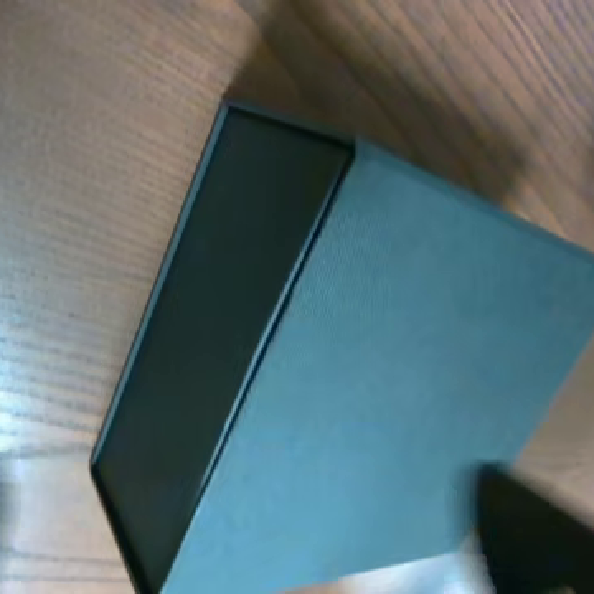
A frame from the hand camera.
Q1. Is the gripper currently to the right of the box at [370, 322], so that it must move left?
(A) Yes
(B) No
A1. B

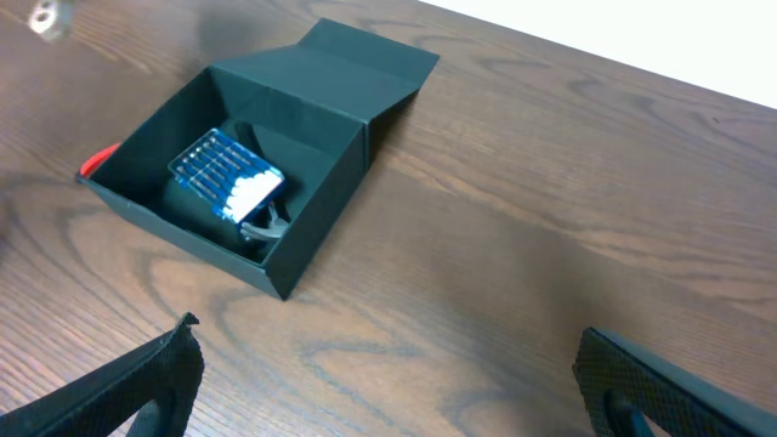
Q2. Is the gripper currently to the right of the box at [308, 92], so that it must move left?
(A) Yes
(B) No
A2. A

